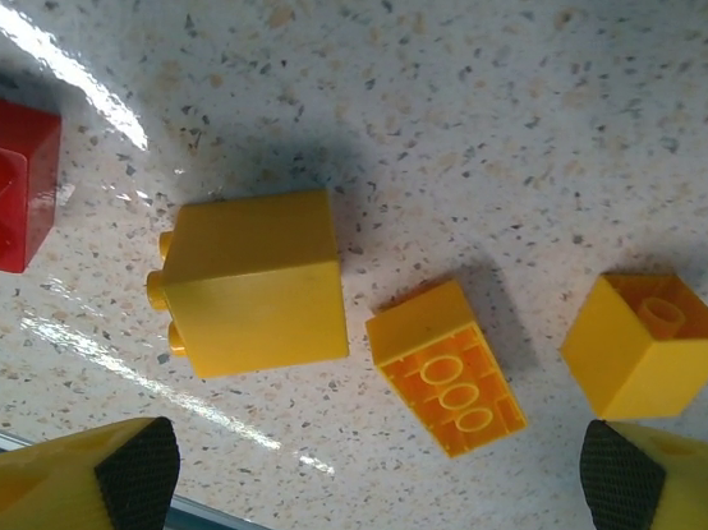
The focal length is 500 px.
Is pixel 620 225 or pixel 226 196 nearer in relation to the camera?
pixel 226 196

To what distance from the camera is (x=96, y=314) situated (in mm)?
147

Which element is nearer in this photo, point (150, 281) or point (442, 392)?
point (150, 281)

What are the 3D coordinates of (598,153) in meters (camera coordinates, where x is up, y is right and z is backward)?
(0.031, 0.068, -0.135)

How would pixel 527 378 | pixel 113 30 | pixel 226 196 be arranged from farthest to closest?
pixel 527 378 → pixel 226 196 → pixel 113 30

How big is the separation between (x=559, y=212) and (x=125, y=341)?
13.7cm

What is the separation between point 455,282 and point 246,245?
0.067 metres

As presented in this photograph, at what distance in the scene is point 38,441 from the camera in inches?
7.01

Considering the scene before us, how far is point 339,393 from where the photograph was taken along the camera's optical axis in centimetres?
18.4

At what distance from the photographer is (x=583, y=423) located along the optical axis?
221 millimetres

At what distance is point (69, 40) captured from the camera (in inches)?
4.03

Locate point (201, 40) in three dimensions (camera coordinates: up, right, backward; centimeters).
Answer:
(4.8, -3.2, -10.6)

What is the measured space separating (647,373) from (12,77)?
0.183 meters

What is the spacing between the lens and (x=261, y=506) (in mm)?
226

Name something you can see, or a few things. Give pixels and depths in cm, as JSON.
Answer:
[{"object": "yellow brick", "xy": [254, 282], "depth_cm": 10.8}]

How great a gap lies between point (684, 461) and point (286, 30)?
10.7cm

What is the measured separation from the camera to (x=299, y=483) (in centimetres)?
21.9

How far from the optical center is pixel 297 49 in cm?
10.9
